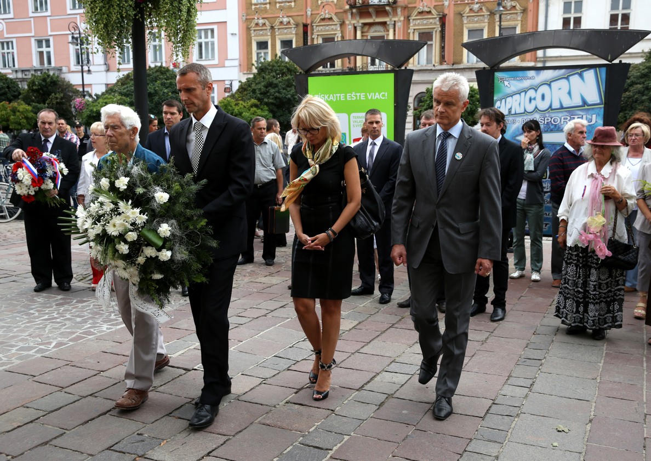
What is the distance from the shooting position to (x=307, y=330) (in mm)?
4453

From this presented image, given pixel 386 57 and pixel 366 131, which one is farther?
pixel 386 57

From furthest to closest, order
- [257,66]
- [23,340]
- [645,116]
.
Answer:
[257,66] > [645,116] > [23,340]

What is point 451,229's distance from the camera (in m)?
4.06

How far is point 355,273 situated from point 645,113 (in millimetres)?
4076

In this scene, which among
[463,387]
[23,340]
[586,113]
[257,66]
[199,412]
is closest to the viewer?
[199,412]

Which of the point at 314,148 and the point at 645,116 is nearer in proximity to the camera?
the point at 314,148

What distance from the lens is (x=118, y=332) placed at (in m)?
5.82

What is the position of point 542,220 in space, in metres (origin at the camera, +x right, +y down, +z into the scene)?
(2.86, -0.13, 8.34)

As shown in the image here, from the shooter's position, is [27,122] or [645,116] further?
[27,122]

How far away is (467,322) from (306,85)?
6.70 meters

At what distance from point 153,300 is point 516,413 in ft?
8.02

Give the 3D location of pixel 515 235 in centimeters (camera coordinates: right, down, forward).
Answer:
(253, 7, 840)

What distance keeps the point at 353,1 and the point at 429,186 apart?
43.2m

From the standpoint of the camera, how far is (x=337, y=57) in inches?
388

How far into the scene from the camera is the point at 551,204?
26.8ft

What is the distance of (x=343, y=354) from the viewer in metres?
5.25

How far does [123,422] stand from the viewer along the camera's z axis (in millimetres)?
3932

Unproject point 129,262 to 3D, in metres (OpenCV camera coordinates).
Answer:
(-1.15, 0.19, 3.71)

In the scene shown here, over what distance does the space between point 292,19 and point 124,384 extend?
45056mm

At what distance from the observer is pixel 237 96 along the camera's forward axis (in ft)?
122

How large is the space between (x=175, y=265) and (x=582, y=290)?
387 cm

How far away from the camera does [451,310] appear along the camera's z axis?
4129 mm
